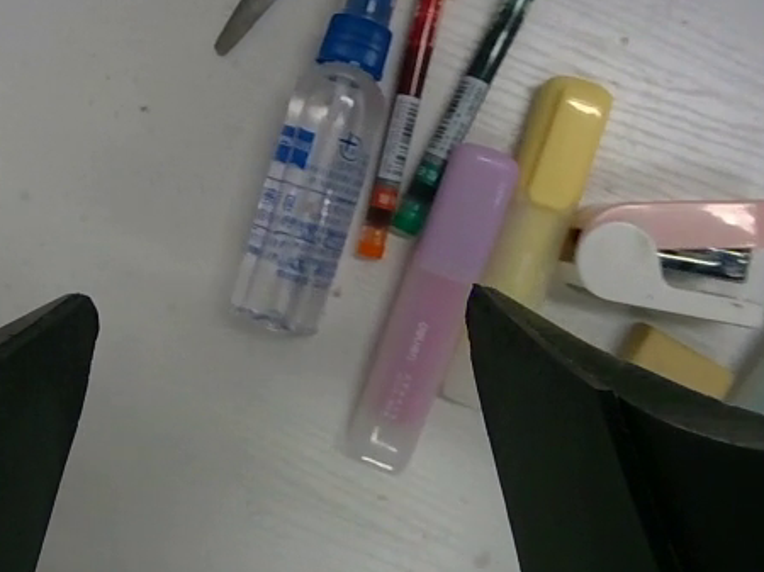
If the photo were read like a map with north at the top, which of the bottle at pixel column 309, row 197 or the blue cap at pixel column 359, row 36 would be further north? the blue cap
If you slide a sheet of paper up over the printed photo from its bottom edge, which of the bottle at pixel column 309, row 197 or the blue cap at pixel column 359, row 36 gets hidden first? the bottle
